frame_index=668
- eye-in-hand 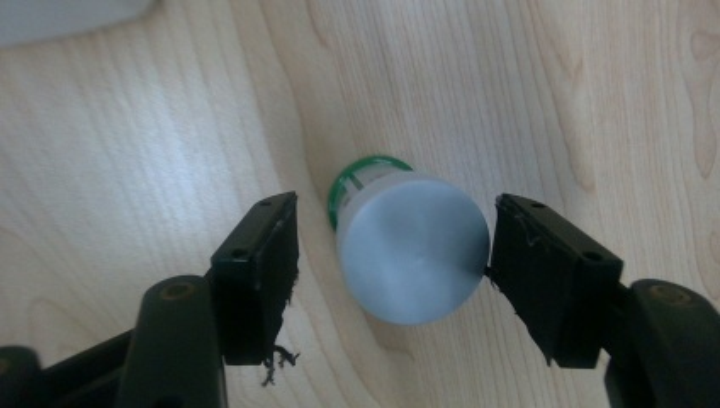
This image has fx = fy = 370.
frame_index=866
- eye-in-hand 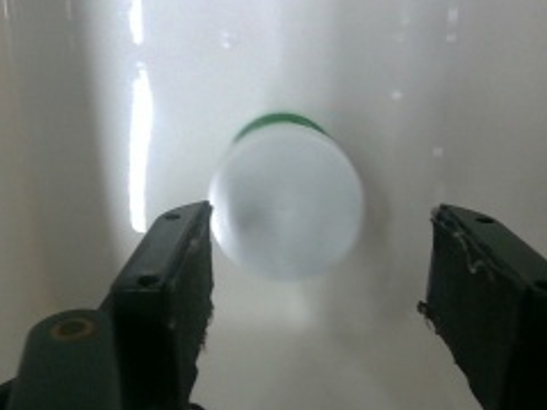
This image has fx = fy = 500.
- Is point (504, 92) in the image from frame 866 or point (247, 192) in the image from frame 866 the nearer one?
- Point (247, 192) in the image from frame 866.
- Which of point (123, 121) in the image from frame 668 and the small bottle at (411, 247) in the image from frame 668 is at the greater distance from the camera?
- Point (123, 121) in the image from frame 668.
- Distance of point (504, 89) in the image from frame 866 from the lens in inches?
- 6.8 inches.
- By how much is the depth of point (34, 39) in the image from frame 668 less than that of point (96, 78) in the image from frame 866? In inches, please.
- 2.2 inches.
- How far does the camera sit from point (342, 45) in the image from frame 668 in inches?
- 5.2 inches.
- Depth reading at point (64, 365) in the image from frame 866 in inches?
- 2.4 inches.
